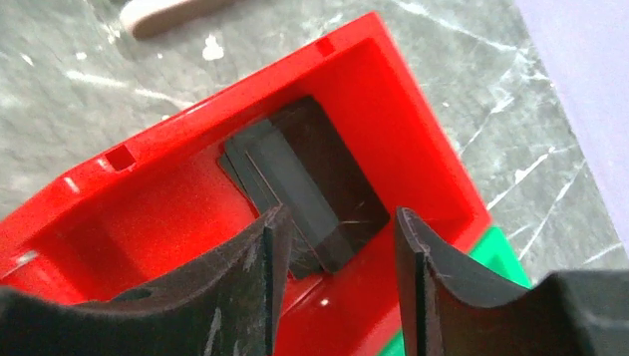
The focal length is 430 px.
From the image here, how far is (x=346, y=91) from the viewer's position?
0.225 m

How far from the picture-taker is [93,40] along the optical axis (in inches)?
8.53

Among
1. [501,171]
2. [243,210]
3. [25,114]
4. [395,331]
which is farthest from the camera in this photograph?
[501,171]

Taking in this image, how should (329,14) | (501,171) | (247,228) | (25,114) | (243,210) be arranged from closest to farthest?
(247,228), (25,114), (243,210), (329,14), (501,171)

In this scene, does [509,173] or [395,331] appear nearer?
[395,331]

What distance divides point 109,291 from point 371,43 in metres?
0.163

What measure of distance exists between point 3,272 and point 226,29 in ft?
0.509

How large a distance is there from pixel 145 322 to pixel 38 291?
133mm

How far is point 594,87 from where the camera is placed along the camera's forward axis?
0.346 metres

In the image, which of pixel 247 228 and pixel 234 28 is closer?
pixel 247 228

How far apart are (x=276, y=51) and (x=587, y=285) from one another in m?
0.243

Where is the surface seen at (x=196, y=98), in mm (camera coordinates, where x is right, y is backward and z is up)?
(-62, -235, 42)

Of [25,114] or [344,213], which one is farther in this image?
[344,213]

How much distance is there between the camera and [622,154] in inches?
13.92

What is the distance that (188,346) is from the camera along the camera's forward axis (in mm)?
68

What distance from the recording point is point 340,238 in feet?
0.815

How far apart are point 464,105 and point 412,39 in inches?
2.53

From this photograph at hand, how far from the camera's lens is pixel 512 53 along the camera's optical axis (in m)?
0.351

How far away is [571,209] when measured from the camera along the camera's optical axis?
363 millimetres

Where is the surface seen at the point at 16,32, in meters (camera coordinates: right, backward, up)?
(-0.132, -0.204, 0.065)

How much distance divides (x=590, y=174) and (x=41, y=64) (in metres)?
0.425

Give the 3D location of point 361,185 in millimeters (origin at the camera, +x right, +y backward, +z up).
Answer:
(28, -258, -5)

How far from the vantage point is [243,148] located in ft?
0.761
